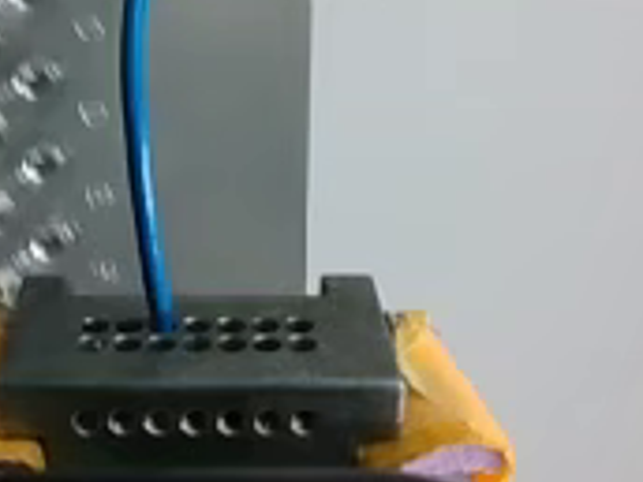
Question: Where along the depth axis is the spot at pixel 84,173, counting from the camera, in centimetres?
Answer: 24.4 cm or so.

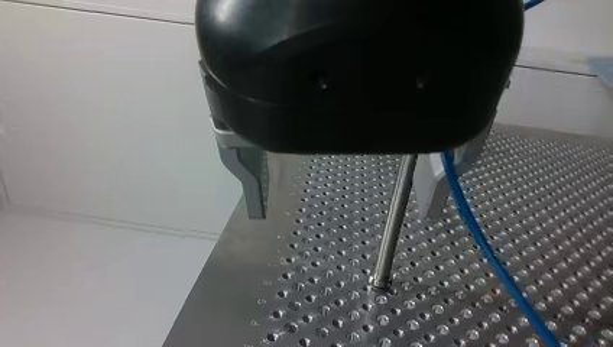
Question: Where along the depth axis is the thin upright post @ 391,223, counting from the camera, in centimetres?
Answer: 30.6 cm or so.

